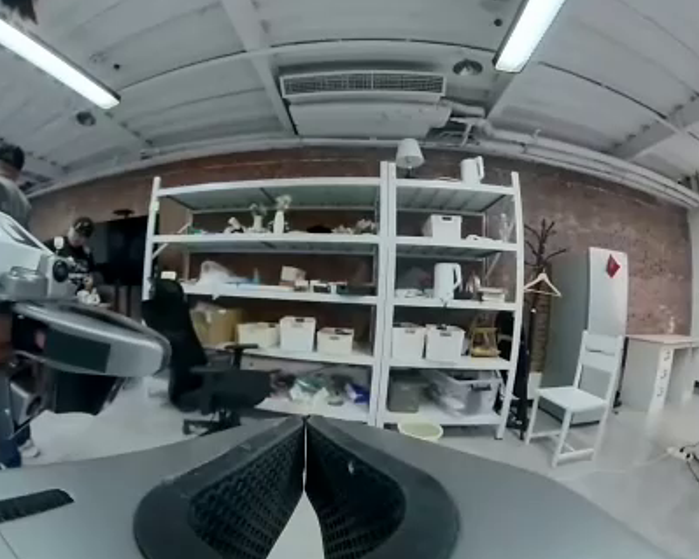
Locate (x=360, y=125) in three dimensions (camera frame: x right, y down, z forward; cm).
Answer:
(13.2, -143.0, 230.8)

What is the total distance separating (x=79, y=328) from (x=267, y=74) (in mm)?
2387

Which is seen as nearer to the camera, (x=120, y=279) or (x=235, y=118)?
(x=120, y=279)

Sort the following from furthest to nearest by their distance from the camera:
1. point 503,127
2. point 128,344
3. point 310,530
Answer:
point 503,127 > point 310,530 > point 128,344

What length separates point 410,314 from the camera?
2483mm

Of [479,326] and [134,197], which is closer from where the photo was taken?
[479,326]

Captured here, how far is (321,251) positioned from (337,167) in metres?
0.888

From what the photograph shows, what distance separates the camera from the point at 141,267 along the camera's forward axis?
2.162m

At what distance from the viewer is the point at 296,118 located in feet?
7.188

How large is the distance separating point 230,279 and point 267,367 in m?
1.015

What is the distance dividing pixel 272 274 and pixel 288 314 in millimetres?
424

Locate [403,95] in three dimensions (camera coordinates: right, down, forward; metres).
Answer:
(0.495, -1.526, 2.001)

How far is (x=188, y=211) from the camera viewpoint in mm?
2531

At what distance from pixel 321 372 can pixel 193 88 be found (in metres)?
3.093

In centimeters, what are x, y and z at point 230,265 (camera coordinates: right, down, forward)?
(-120.1, -15.1, 250.7)

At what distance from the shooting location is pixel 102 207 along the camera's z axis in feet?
8.822

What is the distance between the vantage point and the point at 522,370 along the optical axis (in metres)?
1.815

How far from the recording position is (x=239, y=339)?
1.878m

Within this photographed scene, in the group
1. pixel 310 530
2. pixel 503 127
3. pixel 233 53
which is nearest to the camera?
pixel 310 530

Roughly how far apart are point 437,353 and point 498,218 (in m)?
1.595

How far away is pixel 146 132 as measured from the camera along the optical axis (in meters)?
2.549

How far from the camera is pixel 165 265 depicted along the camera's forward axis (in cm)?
246.5

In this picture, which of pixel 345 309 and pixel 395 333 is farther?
pixel 345 309
